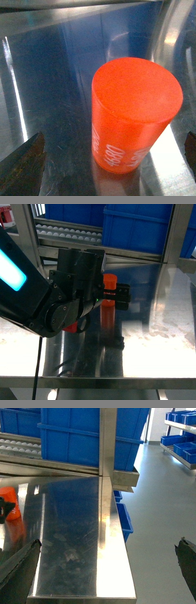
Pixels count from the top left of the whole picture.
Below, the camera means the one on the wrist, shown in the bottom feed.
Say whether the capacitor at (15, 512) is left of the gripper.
Yes.

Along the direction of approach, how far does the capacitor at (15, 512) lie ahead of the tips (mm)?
315

